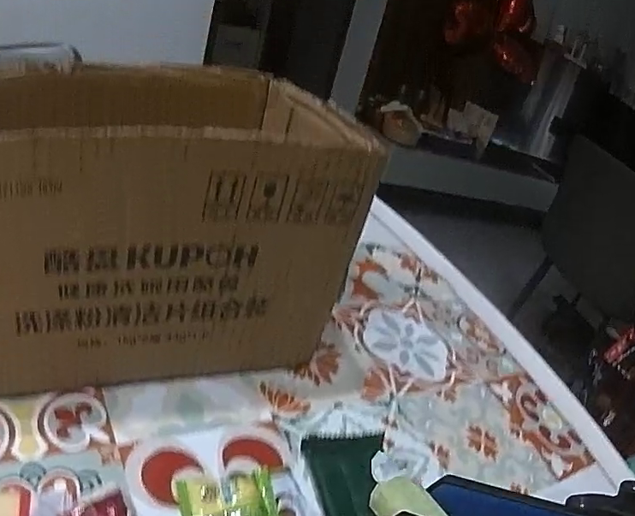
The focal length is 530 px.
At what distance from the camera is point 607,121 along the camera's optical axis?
3342 mm

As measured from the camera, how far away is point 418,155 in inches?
95.94

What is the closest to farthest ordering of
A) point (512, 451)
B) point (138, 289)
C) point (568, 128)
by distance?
point (138, 289), point (512, 451), point (568, 128)

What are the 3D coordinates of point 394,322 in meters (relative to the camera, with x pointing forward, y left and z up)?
(0.419, -0.062, -0.050)

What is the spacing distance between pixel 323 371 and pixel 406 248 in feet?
0.78

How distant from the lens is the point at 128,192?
0.21 metres

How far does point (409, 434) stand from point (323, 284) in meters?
0.11

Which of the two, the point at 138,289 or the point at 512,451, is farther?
the point at 512,451

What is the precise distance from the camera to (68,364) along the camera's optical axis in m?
0.25

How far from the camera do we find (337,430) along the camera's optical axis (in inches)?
11.71

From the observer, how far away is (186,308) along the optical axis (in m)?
0.26

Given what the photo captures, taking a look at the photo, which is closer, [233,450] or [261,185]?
[261,185]

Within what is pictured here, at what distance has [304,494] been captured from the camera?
0.25m

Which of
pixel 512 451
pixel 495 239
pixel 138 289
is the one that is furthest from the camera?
pixel 495 239

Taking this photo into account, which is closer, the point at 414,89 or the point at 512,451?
the point at 512,451

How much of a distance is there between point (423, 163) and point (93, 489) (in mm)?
2422

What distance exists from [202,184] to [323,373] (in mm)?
164

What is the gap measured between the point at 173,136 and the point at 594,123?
12.701 ft

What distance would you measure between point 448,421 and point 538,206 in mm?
3075

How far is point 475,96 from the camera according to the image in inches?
107.96

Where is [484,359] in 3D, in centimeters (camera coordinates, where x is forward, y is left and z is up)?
(41.6, -14.0, -7.7)

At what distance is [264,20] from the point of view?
11.186ft

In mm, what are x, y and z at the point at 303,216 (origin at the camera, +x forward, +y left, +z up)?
(261, 7, 21)
